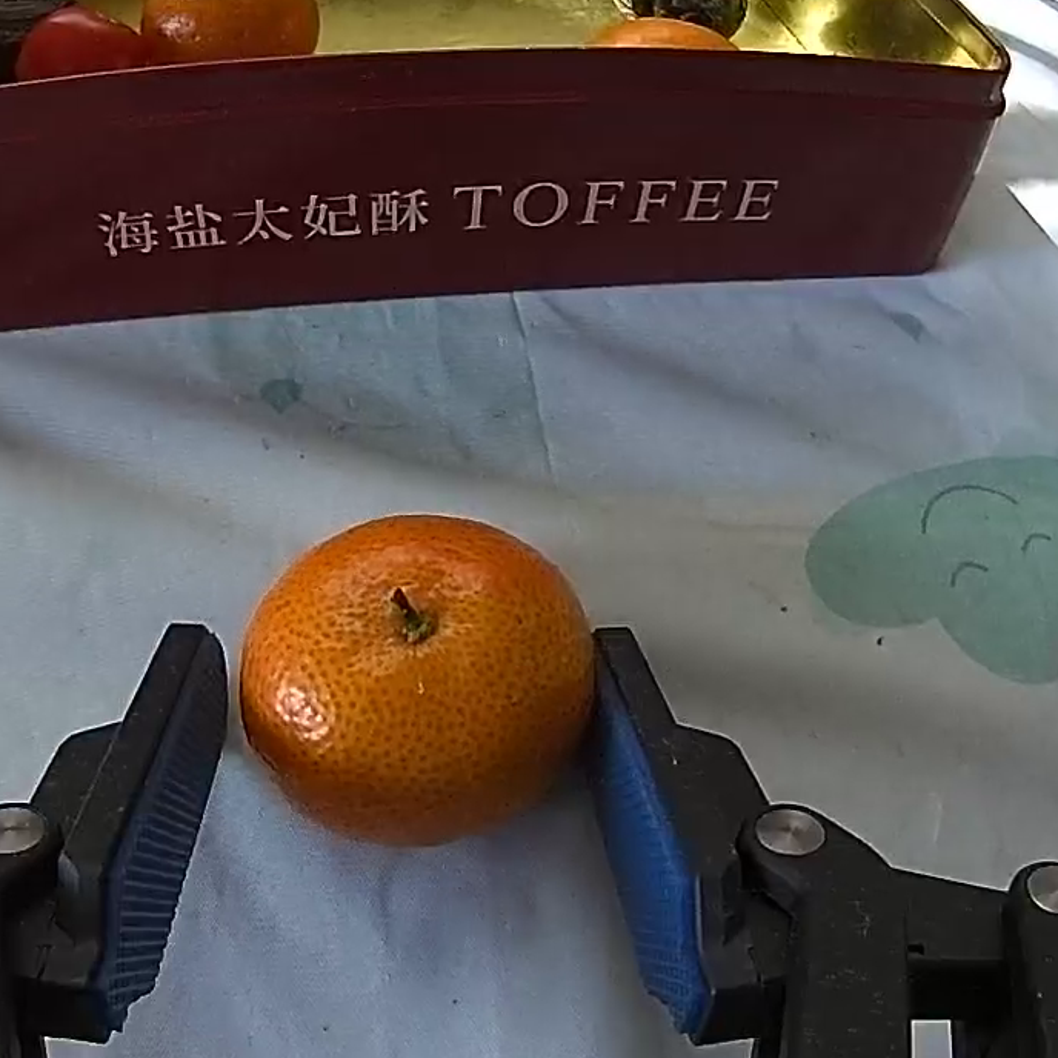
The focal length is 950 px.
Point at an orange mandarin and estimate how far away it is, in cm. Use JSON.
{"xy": [415, 702], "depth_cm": 9.6}
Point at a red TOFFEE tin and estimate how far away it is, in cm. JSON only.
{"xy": [392, 202], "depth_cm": 15.8}
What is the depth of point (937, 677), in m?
0.126
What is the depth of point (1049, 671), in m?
0.125
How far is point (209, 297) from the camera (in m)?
0.170
